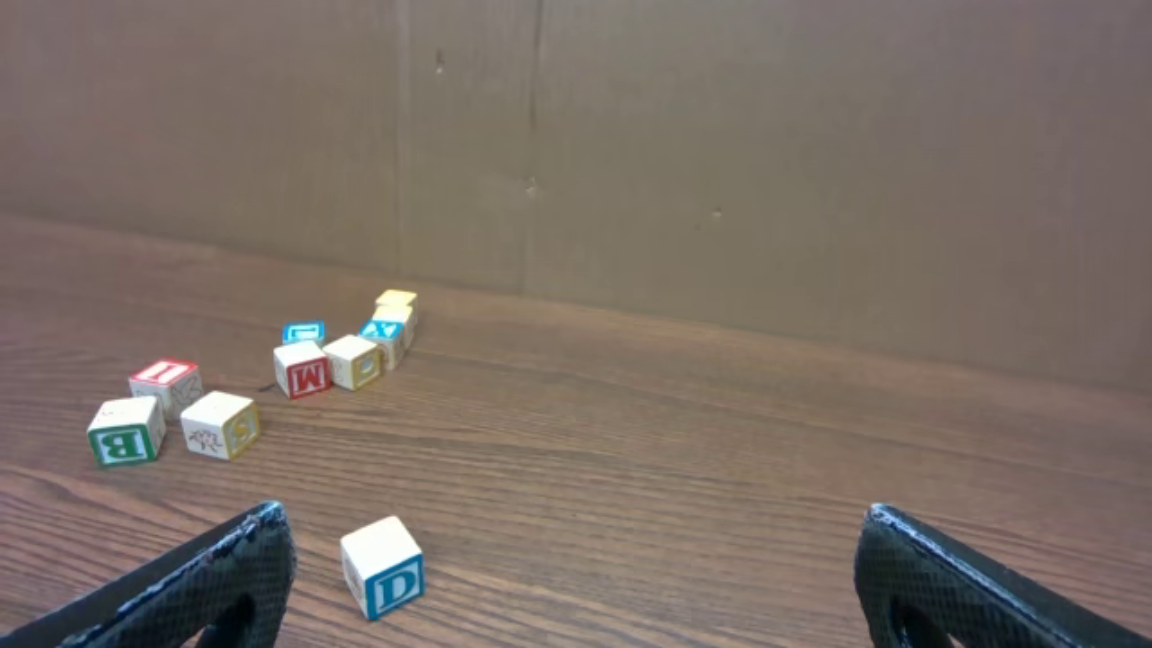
[request] Which of the small cube located at (382, 557) and the pale block located at (297, 359) is the camera farther from? Reply in plain English.
[reply] Farther: the pale block
[request] Jaw opening for the yellow-faced cube located at (353, 353) (meters)? No need to be exact. Reply in plain English.
[reply] Maybe 0.04 m.
